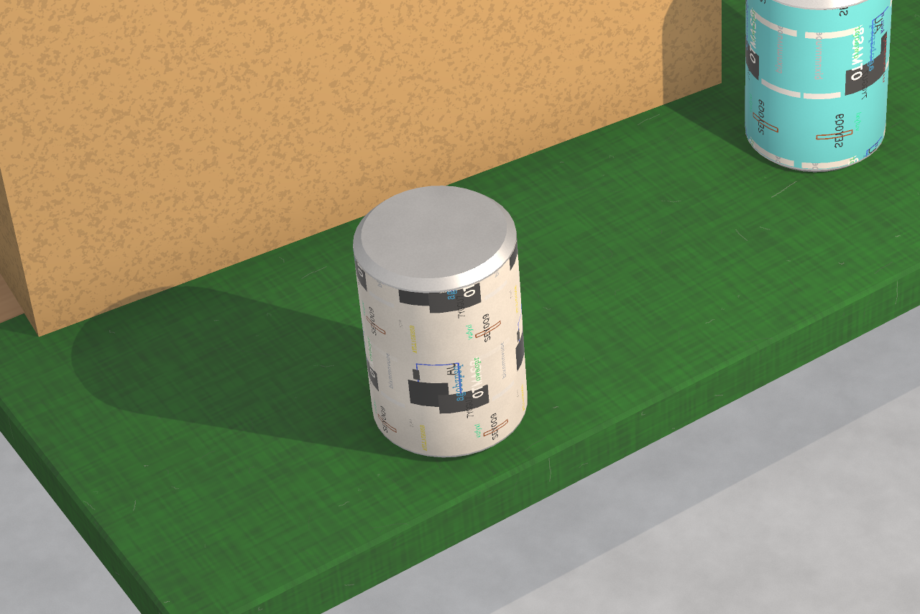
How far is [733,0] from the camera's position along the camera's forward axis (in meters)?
1.490

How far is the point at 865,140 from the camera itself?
1357 millimetres

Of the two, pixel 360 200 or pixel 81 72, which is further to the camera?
pixel 360 200

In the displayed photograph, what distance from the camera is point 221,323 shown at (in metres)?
1.305

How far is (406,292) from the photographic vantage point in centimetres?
115.3

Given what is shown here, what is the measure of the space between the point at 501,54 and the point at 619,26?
0.232 ft

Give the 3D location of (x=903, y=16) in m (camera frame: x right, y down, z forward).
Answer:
(0.249, -0.163, 1.467)

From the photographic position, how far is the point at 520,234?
1.343 m

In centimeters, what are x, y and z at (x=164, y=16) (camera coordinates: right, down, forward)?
(-14.0, -13.7, 123.1)

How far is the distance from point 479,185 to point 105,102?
22.5cm

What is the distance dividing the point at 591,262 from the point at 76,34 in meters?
0.287

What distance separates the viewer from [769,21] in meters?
1.313

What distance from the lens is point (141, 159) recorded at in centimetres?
127.3

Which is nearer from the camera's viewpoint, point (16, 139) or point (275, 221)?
point (16, 139)

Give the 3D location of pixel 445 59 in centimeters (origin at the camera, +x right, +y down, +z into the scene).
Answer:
(-0.7, -12.6, 132.8)

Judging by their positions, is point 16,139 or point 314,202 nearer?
point 16,139

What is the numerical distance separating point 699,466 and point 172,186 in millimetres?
1101

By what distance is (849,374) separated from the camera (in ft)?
7.846

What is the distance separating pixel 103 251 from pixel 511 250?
237mm

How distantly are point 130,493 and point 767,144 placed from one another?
387 mm

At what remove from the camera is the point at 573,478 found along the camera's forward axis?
1239 mm
